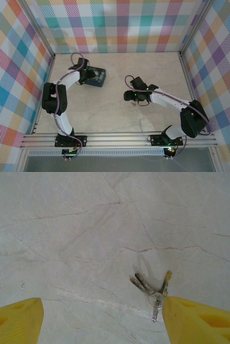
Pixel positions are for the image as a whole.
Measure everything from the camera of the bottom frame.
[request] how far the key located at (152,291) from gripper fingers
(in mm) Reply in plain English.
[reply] Straight-line range from the fingertips to the key located at (152,291): 87mm.
